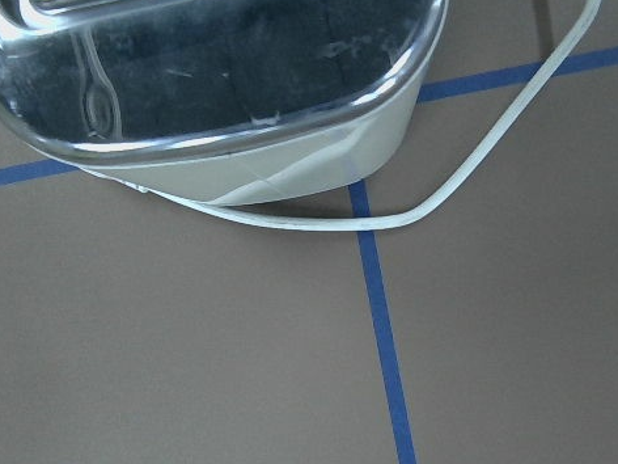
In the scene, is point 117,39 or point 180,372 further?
point 180,372

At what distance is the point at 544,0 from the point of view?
1.180ft

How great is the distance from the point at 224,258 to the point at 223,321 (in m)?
0.038

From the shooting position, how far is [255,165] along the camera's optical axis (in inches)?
8.98

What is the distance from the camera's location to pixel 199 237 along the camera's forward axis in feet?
1.228

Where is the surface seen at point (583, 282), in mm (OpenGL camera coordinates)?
(161, -30, -351)

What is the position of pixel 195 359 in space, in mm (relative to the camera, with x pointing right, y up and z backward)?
(-69, -78, -372)

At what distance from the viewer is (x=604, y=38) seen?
14.00 inches

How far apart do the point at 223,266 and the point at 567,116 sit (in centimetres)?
22.4

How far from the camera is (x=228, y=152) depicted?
19.2 centimetres

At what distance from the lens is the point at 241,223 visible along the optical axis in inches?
14.63

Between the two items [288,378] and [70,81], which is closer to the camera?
[70,81]

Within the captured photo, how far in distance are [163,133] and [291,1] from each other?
55 millimetres

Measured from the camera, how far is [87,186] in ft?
1.255

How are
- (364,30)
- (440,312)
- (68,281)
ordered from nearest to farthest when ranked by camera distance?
(364,30) → (440,312) → (68,281)

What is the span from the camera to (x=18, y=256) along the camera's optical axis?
0.385m

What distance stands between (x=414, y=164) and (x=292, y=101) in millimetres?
192

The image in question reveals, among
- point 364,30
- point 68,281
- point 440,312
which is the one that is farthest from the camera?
point 68,281

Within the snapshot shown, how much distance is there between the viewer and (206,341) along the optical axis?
37.1 cm

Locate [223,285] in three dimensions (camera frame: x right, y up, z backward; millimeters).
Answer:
(-52, -32, -372)

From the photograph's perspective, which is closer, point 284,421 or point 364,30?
point 364,30

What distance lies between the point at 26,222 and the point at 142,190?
7.7cm

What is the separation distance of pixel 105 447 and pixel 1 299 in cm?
11.3
